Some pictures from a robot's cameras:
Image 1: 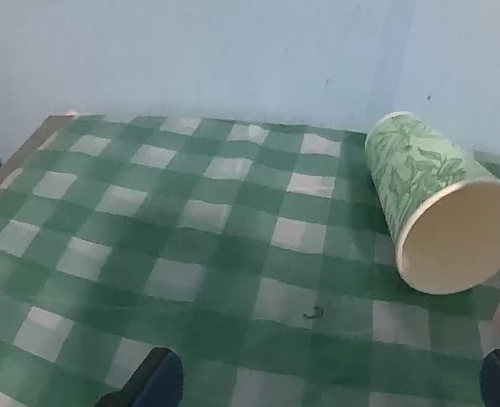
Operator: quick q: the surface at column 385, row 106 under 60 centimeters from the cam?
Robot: Yep.
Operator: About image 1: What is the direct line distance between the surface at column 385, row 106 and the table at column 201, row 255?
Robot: About 23.4 centimeters.
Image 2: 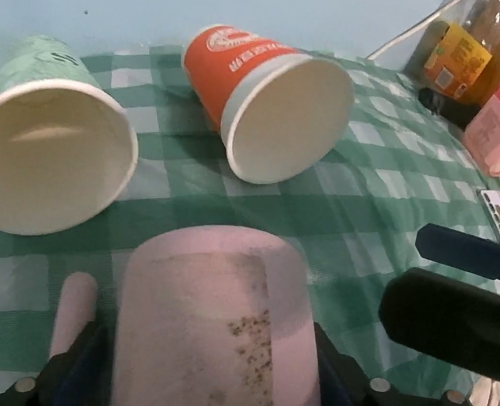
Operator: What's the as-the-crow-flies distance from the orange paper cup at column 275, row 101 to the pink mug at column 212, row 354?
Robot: About 12.5 centimeters.
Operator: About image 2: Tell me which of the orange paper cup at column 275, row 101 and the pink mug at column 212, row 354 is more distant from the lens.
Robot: The orange paper cup.
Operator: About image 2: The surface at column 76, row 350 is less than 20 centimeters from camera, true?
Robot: Yep.
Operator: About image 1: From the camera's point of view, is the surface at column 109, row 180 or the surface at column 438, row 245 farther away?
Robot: The surface at column 109, row 180.
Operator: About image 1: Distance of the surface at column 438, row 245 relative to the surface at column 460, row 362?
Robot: About 7.9 centimeters.
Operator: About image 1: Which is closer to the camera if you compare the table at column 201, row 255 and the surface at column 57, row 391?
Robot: The surface at column 57, row 391.
